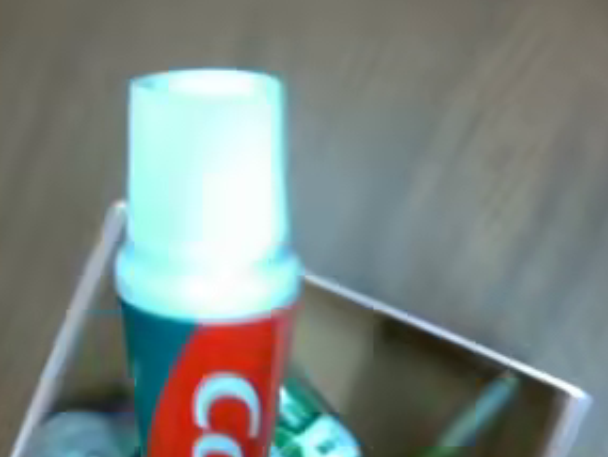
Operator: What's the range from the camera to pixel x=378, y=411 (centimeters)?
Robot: About 35.6 cm from the camera.
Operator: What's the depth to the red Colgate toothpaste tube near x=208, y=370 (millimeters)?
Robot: Its depth is about 67 mm.
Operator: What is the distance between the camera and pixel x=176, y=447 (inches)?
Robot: That's 2.8 in.
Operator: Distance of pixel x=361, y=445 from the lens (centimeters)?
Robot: I'd say 35.4 cm.
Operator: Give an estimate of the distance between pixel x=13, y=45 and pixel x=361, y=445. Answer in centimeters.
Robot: Estimated: 30.6 cm.
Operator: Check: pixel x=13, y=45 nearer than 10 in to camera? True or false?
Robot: False
